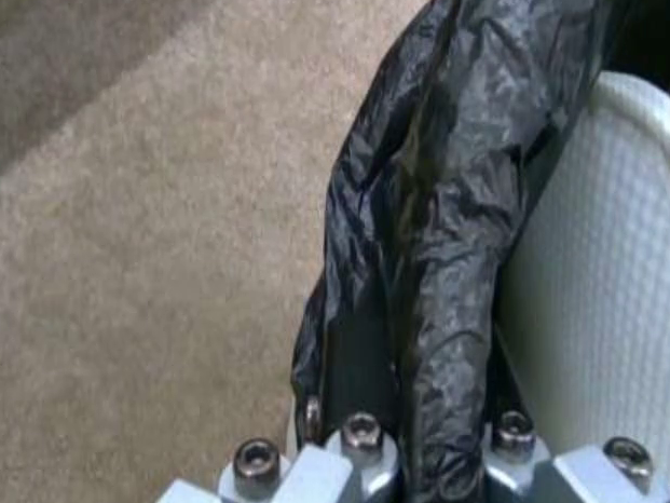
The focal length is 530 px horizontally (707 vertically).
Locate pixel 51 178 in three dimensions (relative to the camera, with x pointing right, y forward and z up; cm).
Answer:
(-23.3, 44.5, 4.4)

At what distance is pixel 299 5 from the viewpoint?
60.5cm

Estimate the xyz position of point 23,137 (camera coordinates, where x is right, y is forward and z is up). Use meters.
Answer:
(-0.260, 0.455, 0.071)

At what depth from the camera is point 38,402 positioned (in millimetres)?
373

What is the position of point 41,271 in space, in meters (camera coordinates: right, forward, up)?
(-0.225, 0.412, -0.012)

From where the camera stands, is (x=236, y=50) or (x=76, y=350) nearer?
(x=76, y=350)

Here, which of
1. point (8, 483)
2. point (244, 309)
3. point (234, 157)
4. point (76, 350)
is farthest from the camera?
point (234, 157)

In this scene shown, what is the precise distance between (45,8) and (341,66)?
28.7 centimetres

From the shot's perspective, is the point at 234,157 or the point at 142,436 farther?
the point at 234,157

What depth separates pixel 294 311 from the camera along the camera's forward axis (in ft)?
1.47

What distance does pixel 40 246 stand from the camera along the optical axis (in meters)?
0.42

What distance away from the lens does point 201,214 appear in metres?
0.47

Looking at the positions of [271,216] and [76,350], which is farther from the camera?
[271,216]

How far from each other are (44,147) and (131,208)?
8.3 cm

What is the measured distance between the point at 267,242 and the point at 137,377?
0.453 feet

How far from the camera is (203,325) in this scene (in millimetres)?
424

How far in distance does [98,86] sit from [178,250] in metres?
0.15

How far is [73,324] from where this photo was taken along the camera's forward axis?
401mm

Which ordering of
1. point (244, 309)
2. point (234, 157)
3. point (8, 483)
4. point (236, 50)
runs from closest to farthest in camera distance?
point (8, 483), point (244, 309), point (234, 157), point (236, 50)

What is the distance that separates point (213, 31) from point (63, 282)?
249 millimetres

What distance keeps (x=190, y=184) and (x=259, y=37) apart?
0.16 metres

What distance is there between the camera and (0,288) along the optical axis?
40.0cm

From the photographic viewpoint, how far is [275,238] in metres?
0.47
